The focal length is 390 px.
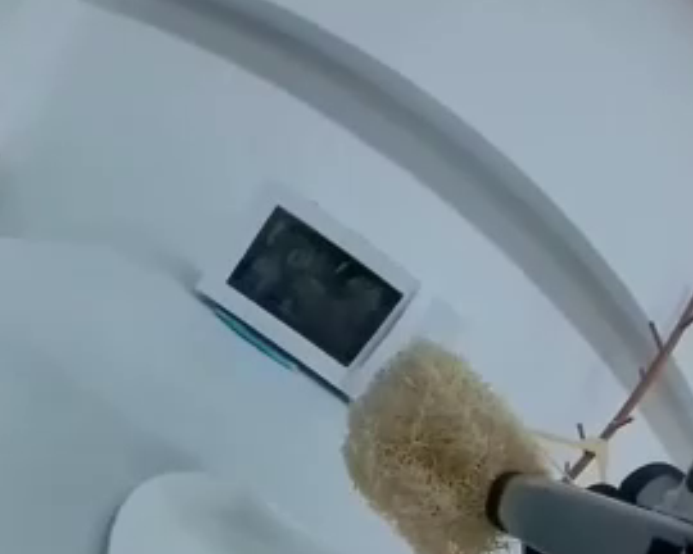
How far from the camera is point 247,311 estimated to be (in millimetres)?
671

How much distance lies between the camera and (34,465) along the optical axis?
0.119 metres

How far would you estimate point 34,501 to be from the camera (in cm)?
10.3

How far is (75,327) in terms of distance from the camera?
0.264 meters

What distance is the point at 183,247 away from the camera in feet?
3.622

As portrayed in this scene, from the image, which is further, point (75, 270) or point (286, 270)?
point (286, 270)

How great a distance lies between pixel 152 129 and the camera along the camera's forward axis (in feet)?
3.568

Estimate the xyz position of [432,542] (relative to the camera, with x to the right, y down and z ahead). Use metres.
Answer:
(0.043, 0.104, 0.142)

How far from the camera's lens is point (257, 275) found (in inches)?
26.55

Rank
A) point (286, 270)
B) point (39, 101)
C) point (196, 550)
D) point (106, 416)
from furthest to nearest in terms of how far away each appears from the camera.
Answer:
point (39, 101), point (286, 270), point (106, 416), point (196, 550)

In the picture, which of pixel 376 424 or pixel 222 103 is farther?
pixel 222 103

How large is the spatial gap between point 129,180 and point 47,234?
1.104 feet

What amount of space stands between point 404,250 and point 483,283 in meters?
0.268

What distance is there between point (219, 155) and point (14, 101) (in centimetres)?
72.4

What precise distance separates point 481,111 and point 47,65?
1323 millimetres

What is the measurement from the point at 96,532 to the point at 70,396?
101 millimetres

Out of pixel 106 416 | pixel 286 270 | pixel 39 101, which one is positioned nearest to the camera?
pixel 106 416

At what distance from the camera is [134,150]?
3.537 feet

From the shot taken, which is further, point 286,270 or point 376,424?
point 286,270

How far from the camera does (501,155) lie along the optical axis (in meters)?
1.122

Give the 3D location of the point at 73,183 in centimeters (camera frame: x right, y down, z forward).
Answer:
(-82.2, -34.9, 104.2)

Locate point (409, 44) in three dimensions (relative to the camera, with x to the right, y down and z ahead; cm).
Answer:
(19.7, -62.1, 107.4)

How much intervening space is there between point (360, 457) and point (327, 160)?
109.9 cm
